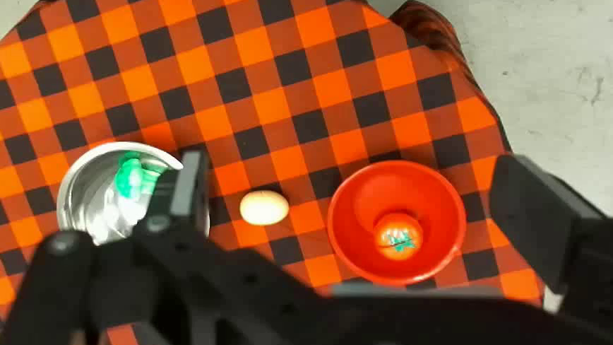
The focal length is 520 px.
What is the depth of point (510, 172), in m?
0.148
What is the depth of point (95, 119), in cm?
71.9
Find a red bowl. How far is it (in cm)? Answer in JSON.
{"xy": [394, 187], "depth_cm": 67.6}
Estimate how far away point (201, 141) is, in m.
0.704
